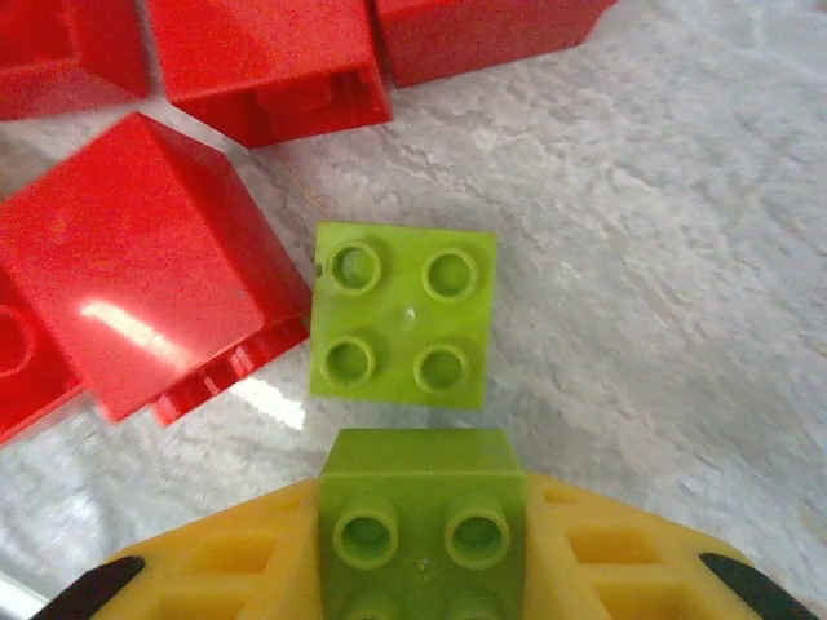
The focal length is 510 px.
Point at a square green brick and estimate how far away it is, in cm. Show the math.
Pixel: (403, 293)
Edge pixels: (312, 308), (489, 321)
Size in pixels = sqrt((489 - 312)^2 + (321 - 308)^2) = 177 px
True size: about 3.1 cm
Distance from the camera = focal length * true size / size in pixels = 510 * 3.1 / 177 = 8.9 cm
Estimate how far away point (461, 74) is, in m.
0.102
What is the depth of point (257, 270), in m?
0.085
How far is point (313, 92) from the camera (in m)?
0.080
